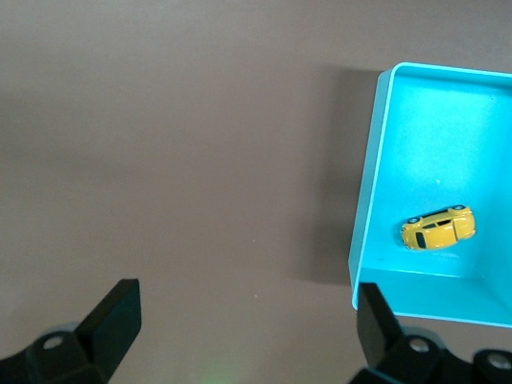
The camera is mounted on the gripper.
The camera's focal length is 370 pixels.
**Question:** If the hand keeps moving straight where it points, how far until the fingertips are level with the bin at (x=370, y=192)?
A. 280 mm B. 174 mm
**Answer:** A. 280 mm

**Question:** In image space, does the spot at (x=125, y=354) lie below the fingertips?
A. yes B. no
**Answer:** A. yes

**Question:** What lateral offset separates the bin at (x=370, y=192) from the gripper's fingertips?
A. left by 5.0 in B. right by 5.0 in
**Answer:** B. right by 5.0 in

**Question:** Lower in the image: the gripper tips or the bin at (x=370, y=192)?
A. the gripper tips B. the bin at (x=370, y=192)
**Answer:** A. the gripper tips

